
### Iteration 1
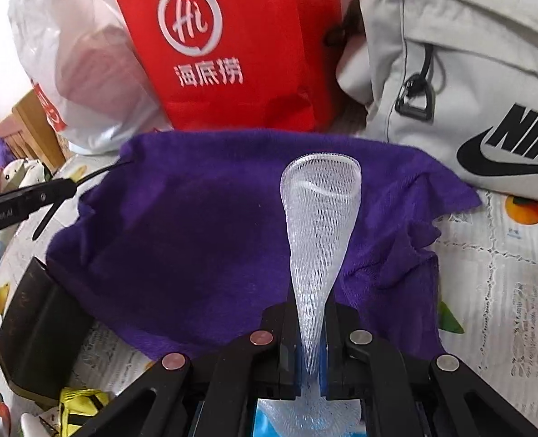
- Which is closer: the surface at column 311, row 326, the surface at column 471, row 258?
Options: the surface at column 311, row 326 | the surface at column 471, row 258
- the surface at column 311, row 326
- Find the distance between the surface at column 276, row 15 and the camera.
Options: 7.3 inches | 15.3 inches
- 7.3 inches
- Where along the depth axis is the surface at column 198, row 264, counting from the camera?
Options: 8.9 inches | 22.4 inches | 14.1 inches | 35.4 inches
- 8.9 inches
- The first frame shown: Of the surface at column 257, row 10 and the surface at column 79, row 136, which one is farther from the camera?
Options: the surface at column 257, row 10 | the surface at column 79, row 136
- the surface at column 79, row 136
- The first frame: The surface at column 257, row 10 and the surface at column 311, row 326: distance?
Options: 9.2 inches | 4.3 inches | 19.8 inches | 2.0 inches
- 9.2 inches

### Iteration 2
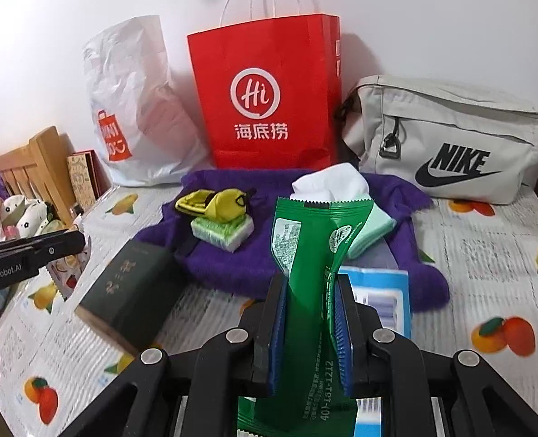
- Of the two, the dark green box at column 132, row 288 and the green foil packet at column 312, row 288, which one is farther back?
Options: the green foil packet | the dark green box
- the dark green box
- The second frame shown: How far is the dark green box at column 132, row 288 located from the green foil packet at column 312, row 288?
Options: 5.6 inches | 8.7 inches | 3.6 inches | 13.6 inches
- 8.7 inches
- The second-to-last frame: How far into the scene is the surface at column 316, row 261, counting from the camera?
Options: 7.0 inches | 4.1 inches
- 4.1 inches
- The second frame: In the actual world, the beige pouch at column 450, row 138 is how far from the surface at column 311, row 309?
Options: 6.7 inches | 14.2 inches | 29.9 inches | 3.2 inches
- 14.2 inches
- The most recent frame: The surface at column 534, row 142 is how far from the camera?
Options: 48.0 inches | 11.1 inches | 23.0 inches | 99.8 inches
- 11.1 inches
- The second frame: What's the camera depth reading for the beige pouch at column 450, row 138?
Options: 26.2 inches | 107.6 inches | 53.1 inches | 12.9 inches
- 12.9 inches
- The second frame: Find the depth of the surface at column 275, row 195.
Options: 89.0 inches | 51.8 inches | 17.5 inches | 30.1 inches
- 17.5 inches
